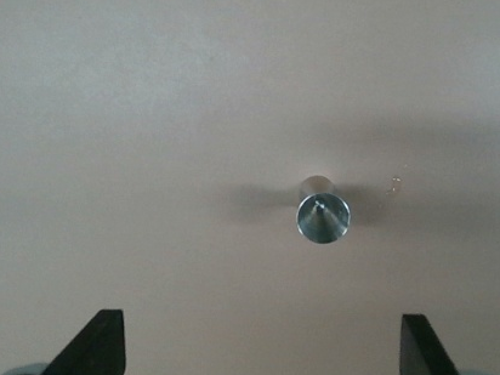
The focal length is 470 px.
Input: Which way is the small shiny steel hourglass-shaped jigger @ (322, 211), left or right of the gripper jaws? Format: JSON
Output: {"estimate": "right"}
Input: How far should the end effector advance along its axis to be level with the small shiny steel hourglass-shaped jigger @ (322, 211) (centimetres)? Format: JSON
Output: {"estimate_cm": 26.2}
